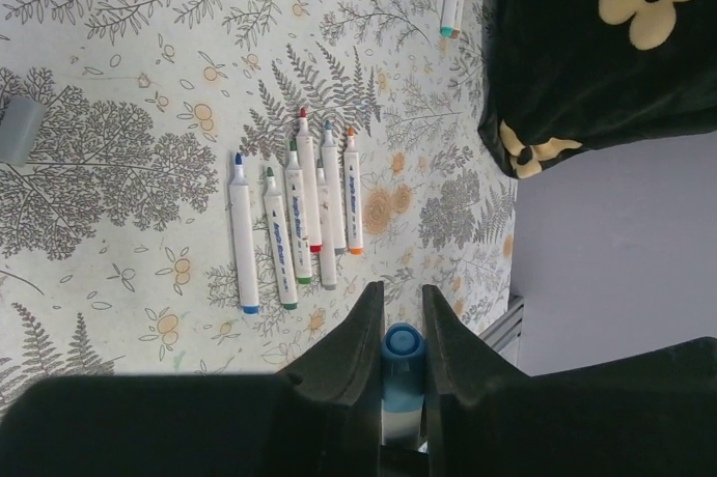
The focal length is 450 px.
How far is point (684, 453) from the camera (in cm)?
3.1
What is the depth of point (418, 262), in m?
0.513
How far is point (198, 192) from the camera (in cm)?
27.7
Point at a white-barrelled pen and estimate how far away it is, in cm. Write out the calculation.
Position in the image: (238, 189)
Edge pixels: (235, 155), (250, 313)
Span in pixels = sqrt((250 - 235)^2 + (313 - 155)^2) = 159 px
Actual span ≈ 10.9 cm
Distance from the camera = focal length * actual span / span in pixels = 450 * 10.9 / 159 = 30.8 cm
